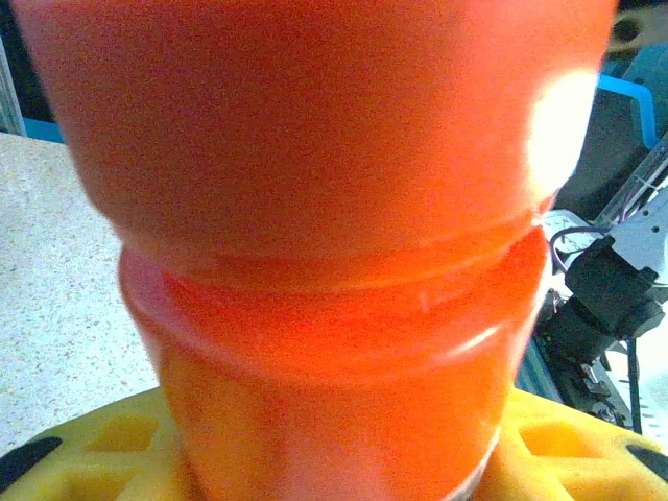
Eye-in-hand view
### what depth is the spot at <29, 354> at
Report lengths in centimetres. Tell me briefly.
Around 33.6 centimetres.

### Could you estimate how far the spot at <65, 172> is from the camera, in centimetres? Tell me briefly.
Around 51.9 centimetres.

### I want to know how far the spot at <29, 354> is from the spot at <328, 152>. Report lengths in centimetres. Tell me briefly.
Estimated: 40.2 centimetres.

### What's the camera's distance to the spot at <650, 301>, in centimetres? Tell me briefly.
Its depth is about 38.5 centimetres.

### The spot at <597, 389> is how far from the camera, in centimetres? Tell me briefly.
Roughly 43.3 centimetres from the viewpoint.

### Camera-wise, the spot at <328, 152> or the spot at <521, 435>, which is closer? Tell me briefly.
The spot at <328, 152>, I think.

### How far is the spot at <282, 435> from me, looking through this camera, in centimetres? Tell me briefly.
5.1 centimetres.

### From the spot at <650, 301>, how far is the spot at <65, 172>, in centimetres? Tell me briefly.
68.1 centimetres

